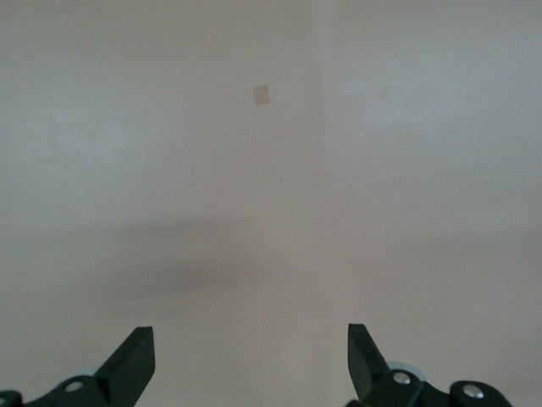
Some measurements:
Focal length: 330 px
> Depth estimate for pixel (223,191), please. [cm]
56.4 centimeters
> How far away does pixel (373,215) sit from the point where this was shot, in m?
0.558 meters
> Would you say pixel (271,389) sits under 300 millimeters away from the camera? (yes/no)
No
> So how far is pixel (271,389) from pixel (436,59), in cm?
64.7 centimeters
